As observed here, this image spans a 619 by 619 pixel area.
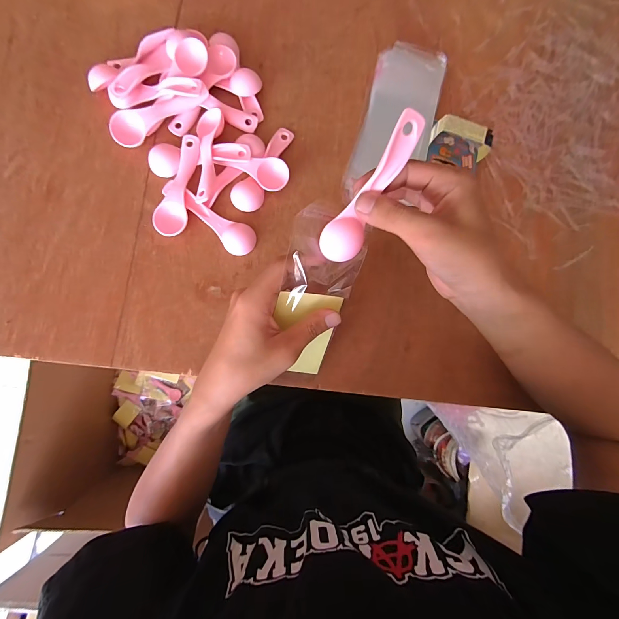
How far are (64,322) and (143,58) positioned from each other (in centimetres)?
29.9

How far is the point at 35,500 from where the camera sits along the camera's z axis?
753mm

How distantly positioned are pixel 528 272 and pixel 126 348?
0.477 metres

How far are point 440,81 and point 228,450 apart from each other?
0.602 m

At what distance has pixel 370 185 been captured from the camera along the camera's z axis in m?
0.212

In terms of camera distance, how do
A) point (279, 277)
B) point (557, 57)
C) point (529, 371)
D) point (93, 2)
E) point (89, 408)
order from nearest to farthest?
point (279, 277) < point (529, 371) < point (93, 2) < point (557, 57) < point (89, 408)

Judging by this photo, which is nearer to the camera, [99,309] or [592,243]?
[99,309]

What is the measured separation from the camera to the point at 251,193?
33.0cm

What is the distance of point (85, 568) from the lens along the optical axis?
25.0cm

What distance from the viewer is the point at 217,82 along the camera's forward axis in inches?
13.15

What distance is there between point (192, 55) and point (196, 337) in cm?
30.0

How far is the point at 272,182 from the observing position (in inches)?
12.95

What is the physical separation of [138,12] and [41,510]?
110.1 cm

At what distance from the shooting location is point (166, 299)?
1.035ft

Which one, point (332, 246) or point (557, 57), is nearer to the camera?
point (332, 246)

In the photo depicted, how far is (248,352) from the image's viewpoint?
0.231 m

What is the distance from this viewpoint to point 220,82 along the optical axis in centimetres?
33.5

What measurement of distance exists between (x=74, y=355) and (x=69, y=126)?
25.2 cm

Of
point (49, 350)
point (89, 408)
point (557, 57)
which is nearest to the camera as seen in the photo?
point (49, 350)

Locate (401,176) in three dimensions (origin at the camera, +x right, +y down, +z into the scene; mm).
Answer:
(67, -97, 216)

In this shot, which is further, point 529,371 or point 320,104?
point 320,104

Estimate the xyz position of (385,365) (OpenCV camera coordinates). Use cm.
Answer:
(8.7, 6.3, 33.5)

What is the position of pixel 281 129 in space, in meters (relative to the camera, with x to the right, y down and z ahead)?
(-0.033, -0.211, 0.346)
